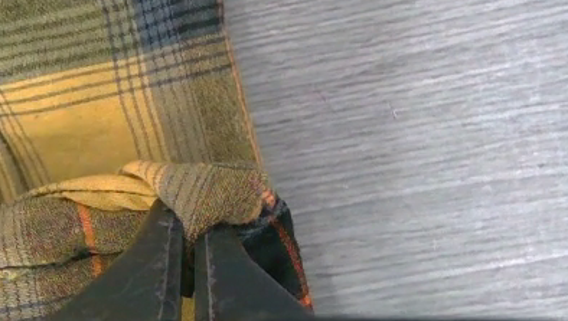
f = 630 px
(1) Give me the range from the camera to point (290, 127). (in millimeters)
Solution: Estimated at 178 mm.
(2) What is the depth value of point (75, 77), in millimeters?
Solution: 159 mm or so.
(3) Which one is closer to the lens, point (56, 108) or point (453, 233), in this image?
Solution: point (56, 108)
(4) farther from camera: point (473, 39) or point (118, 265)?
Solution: Point (473, 39).
